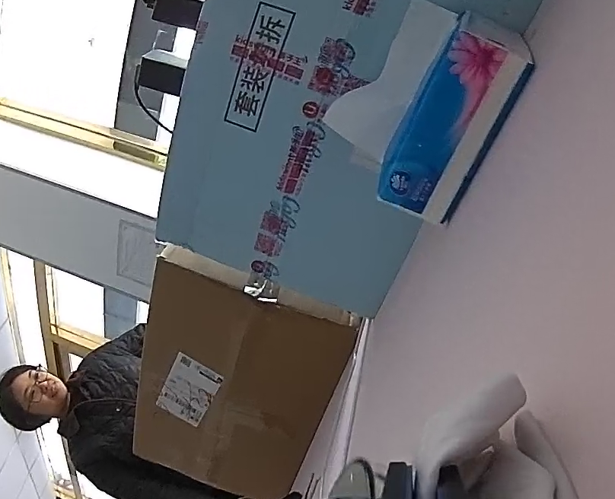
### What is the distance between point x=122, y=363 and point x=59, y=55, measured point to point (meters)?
2.19 m

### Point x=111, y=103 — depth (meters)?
3.26 m

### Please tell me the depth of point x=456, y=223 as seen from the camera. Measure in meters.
0.43 m

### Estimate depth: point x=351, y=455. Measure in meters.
0.50 m

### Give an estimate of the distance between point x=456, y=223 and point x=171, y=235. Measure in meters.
0.37 m

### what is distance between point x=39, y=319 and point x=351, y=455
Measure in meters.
3.78 m

